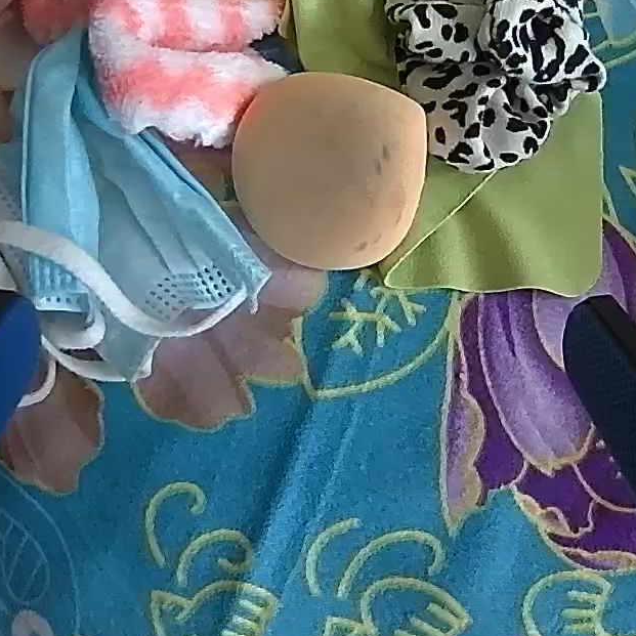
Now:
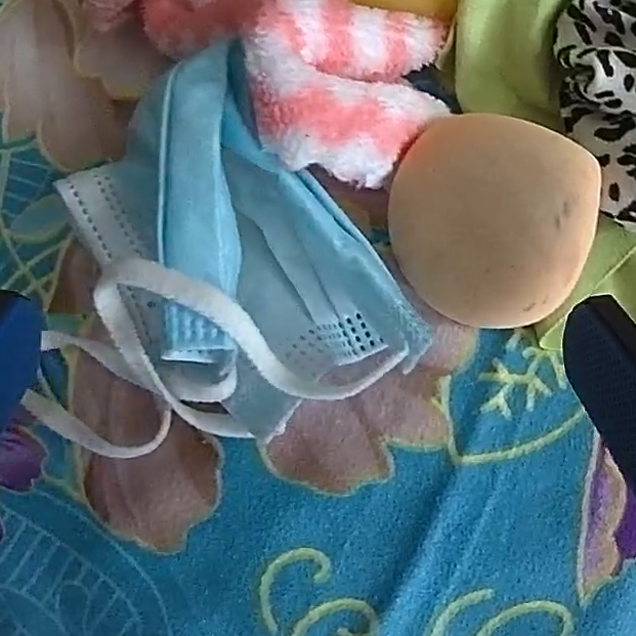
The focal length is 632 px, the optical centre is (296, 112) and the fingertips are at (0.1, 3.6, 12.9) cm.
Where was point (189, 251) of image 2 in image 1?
[45, 209]
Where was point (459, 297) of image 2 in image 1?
[297, 241]
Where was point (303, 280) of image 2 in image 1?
[160, 234]
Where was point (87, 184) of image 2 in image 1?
out of view
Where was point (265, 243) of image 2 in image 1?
[127, 204]
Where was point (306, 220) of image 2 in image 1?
[152, 179]
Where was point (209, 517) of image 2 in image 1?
[96, 457]
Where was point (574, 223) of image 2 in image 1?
[395, 166]
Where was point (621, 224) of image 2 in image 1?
[454, 166]
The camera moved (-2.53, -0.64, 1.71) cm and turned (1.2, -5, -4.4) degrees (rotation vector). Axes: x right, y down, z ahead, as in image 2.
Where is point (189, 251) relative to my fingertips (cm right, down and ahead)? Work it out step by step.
In image 1: (45, 209)
Lens distortion: too large to triangulate
Depth by eye ≈ 12.2 cm
Right of the camera = (x - centre x) × depth / focal length = (189 - 296) × 12.2 / 632 = -2.1 cm
Down from the camera = (y - centre y) × depth / focal length = (251 - 112) × 12.2 / 632 = 2.7 cm
Offset = (right, down, depth) - fingertips = (-2.1, 2.7, 12.2) - (0.1, 3.6, 12.9) = (-2.2, -0.9, -0.7) cm
Is that point where the fingertips would close? maybe
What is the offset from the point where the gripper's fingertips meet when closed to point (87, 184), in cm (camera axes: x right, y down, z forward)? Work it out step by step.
In image 1: out of view, so can't triangulate
Depth by eye ≈ 15.3 cm
Right of the camera ≈ -5.3 cm
Down from the camera ≈ 1.8 cm
Offset = (right, down, depth) - fingertips = (-5.3, 1.8, 15.3) - (0.1, 3.6, 12.9) = (-5.4, -1.8, 2.4) cm
Is that point where the fingertips would close? no
